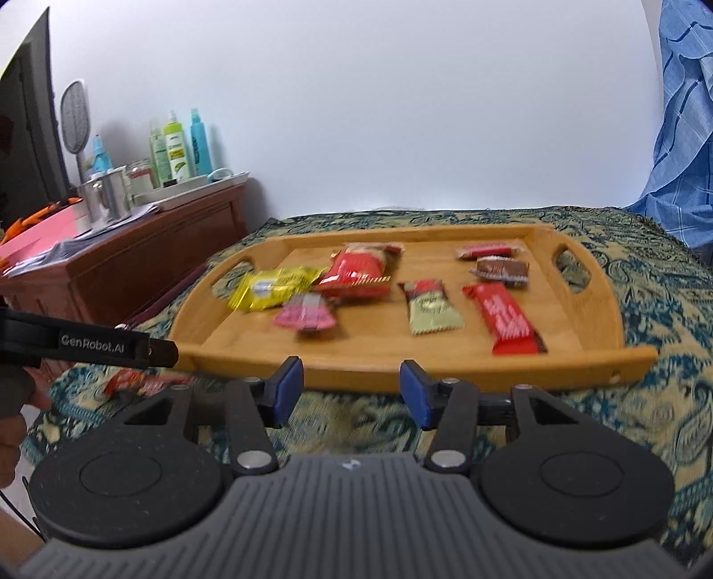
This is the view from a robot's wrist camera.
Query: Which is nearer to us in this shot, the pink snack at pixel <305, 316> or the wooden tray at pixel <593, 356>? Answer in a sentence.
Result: Comparing the pink snack at pixel <305, 316> with the wooden tray at pixel <593, 356>, the nearer to the camera is the wooden tray.
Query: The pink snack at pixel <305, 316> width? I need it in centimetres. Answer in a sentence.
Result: The pink snack at pixel <305, 316> is roughly 4.0 centimetres across.
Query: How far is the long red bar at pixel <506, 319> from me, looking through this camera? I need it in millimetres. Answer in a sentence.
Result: The camera sees the long red bar at pixel <506, 319> at a depth of 205 millimetres.
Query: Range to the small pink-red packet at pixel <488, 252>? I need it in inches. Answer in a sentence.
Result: Looking through the camera, the small pink-red packet at pixel <488, 252> is about 12.6 inches away.
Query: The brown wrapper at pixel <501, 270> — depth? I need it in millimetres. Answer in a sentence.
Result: The distance between the lens and the brown wrapper at pixel <501, 270> is 268 millimetres.
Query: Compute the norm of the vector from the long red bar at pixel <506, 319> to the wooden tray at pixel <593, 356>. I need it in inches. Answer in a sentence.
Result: The vector from the long red bar at pixel <506, 319> to the wooden tray at pixel <593, 356> has a length of 2.6 inches.
